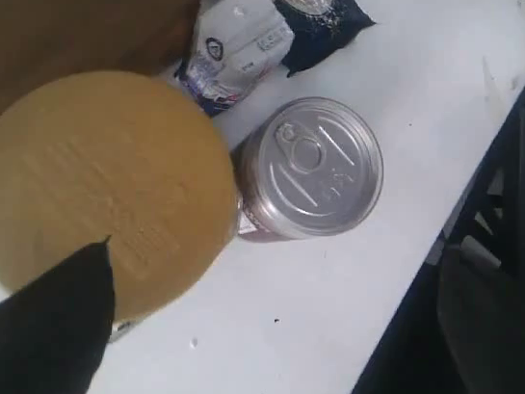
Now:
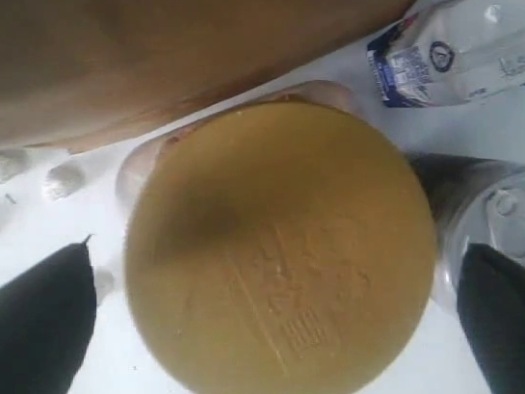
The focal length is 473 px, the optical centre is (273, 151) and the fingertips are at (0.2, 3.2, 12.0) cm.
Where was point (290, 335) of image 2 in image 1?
[134, 247]
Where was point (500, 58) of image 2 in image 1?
[255, 40]
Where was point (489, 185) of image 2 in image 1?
[272, 120]
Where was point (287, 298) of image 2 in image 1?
[123, 218]
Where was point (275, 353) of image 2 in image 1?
[125, 264]
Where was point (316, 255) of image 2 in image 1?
[138, 180]
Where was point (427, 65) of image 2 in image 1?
[210, 61]
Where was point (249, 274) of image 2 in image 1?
[85, 209]
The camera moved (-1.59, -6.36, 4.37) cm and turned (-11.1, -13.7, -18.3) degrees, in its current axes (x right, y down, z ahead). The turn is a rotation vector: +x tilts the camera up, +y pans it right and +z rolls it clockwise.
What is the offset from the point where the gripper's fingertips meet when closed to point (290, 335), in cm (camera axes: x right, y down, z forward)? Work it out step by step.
In image 1: (134, 247)
Lens distortion: small
Corrected for the turn = (134, 247) rotated by (11.1, 13.7, 18.3) degrees = (243, 125)
Parallax in y = 125 − 335 = -210 px
Pixels from centre = 125 − 151 = -26 px
Depth = (focal length × move down − pixels from centre × move ahead) ÷ parallax = (473 × (-6.36) − (-26) × 4.37) ÷ (-210) = (-3008.28 − (-113.62)) ÷ (-210) = -2894.66 ÷ (-210) = 13.8 cm
Right of the camera = (x − centre x) × depth ÷ focal length = (290 − 273) × 13.8 ÷ 473 = 0.5 cm
Down from the camera = (y − centre y) × depth ÷ focal length = (335 − 151) × 13.8 ÷ 473 = 5.4 cm
From the fingertips = (right, down, depth) − fingertips = (0.5, 5.4, 13.8) − (0.2, 3.2, 12.0) = (0.3, 2.2, 1.8) cm
Between the fingers? no
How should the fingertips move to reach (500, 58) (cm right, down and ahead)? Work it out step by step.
In image 1: (255, 40)
Lens distortion: small
Corrected for the turn = (255, 40) rotated by (11.1, 13.7, 18.3) degrees = (426, -47)
Parallax in y = -47 − 58 = -105 px
Pixels from centre = -47 − 151 = -198 px
Depth = (focal length × move down − pixels from centre × move ahead) ÷ parallax = (473 × (-6.36) − (-198) × 4.37) ÷ (-105) = (-3008.28 − (-865.26)) ÷ (-105) = -2143.02 ÷ (-105) = 20.4 cm
Right of the camera = (x − centre x) × depth ÷ focal length = (500 − 273) × 20.4 ÷ 473 = 9.8 cm
Down from the camera = (y − centre y) × depth ÷ focal length = (58 − 151) × 20.4 ÷ 473 = -4.0 cm
From the fingertips = (right, down, depth) − fingertips = (9.8, -4.0, 20.4) − (0.2, 3.2, 12.0) = (9.6, -7.2, 8.4) cm
Between the fingers? no
